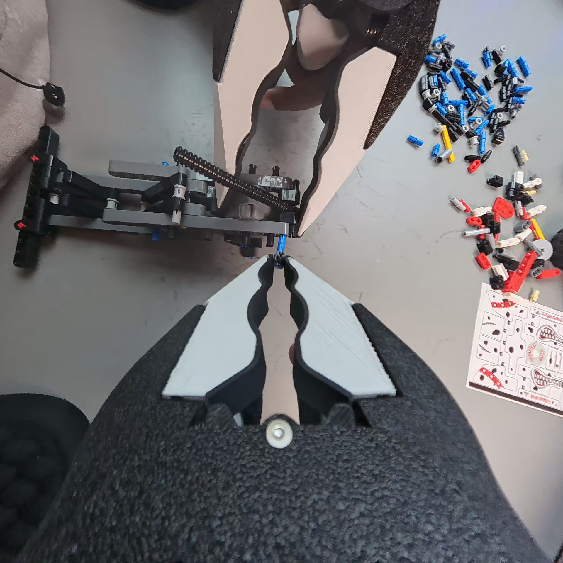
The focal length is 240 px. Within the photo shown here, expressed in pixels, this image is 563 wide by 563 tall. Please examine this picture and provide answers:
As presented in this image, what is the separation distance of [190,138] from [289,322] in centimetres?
17.9

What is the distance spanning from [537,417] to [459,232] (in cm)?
20.4

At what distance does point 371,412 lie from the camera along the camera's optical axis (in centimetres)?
6.0

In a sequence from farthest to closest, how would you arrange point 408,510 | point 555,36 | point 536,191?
1. point 555,36
2. point 536,191
3. point 408,510

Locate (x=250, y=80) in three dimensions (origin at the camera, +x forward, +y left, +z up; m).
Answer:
(0.118, 0.016, 0.100)

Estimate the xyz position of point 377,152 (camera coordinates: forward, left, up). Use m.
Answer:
(0.236, -0.096, 0.129)

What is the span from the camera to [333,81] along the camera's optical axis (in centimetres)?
12.3

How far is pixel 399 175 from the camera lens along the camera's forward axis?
0.238 meters

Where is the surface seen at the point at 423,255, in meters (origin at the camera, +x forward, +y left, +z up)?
(0.235, -0.141, 0.026)

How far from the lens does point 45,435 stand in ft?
0.486

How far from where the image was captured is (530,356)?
0.246 m

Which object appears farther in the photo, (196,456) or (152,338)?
(152,338)

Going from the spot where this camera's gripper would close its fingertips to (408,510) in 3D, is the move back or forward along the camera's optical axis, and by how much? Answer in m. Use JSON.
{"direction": "back", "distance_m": 0.111}

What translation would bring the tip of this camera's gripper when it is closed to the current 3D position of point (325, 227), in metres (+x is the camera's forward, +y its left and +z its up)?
(0.065, -0.040, 0.035)

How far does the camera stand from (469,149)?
25.8 centimetres

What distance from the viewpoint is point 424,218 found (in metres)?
0.239

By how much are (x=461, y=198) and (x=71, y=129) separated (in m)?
0.362

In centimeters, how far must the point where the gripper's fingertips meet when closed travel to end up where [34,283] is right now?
18.0

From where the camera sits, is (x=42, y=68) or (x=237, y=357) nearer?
(x=237, y=357)

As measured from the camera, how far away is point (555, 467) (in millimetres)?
239

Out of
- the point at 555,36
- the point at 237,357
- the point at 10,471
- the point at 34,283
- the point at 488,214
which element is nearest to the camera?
the point at 237,357

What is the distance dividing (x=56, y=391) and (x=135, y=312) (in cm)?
7.2

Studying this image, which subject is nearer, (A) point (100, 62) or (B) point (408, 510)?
(B) point (408, 510)

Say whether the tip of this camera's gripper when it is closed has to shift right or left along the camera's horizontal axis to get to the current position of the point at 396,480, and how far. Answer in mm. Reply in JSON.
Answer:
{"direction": "right", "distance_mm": 22}

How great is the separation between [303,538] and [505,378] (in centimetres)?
30.4

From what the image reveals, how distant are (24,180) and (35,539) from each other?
0.766 ft

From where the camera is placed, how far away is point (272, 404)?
0.637 feet
